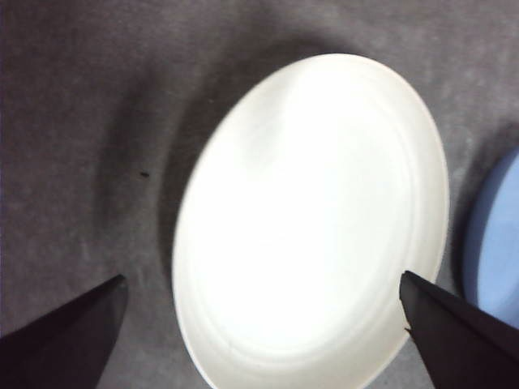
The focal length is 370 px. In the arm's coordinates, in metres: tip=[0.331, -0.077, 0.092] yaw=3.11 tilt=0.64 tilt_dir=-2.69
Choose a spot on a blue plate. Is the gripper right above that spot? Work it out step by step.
Blue plate: at (498, 243)
Where the gripper would land: (196, 249)
Gap right in the image ≈ 0.311 m
Gap up in the image ≈ -0.036 m
Image right, in the arm's axes = (cos(yaw), sin(yaw)) = (cos(3.11), sin(3.11)) = (-1.000, 0.032)
Image up, in the arm's axes = (-sin(yaw), cos(yaw)) = (-0.032, -1.000)
Move = gap right × image right + gap up × image up = 0.311 × (-1.000, 0.032) + (-0.036) × (-0.032, -1.000) = (-0.310, 0.046) m
Target = tip + move = (0.331, -0.077) + (-0.310, 0.046) = (0.021, -0.031) m
Length of the move = √((-0.310)² + 0.046²) = 0.313 m
Lined up (within 0.02 m)? 0.313 ≥ 0.02, so no
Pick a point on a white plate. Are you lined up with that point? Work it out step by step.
White plate: at (315, 219)
Where the gripper would land: (196, 249)
Gap right in the image ≈ 0.085 m
Gap up in the image ≈ 0.006 m
Image right, in the arm's axes = (cos(yaw), sin(yaw)) = (cos(3.11), sin(3.11)) = (-1.000, 0.032)
Image up, in the arm's axes = (-sin(yaw), cos(yaw)) = (-0.032, -1.000)
Move = gap right × image right + gap up × image up = 0.085 × (-1.000, 0.032) + 0.006 × (-0.032, -1.000) = (-0.085, -0.003) m
Target = tip + move = (0.331, -0.077) + (-0.085, -0.003) = (0.246, -0.080) m
Length of the move = √((-0.085)² + (-0.003)²) = 0.085 m
Lined up (within 0.02 m)? 0.085 ≥ 0.02, so no
